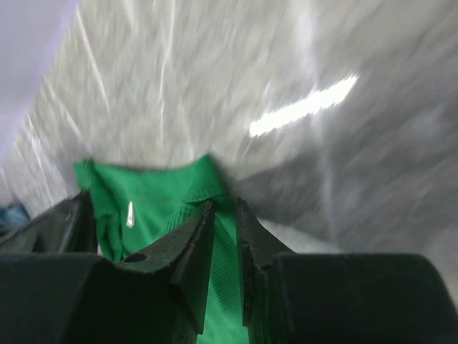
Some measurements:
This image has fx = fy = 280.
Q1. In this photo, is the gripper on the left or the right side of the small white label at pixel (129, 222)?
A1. right

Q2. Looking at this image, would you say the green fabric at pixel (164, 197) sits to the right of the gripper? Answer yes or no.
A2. No

